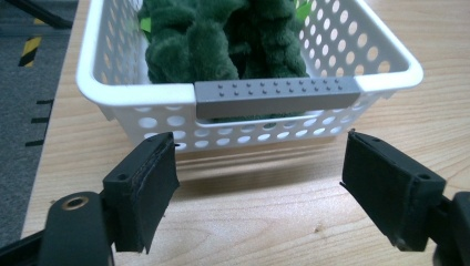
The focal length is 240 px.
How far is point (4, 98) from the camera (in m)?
0.86
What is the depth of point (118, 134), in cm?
17.2
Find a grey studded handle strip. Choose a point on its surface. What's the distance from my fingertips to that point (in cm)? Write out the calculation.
Where the fingertips would meet: pixel (255, 149), depth: about 11.4 cm
Grey studded handle strip: pixel (274, 95), depth: about 10.7 cm
Ahead = object depth - fingertip depth = 10.7 - 11.4 = -0.7 cm
Right of the fingertips: about 0.8 cm
Down from the fingertips: about -2.4 cm
Total distance = sqrt(ahead^2 + right^2 + down^2) = sqrt((-0.7)^2 + 0.8^2 + (-2.4)^2) = 2.6 cm
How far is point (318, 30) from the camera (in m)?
0.21
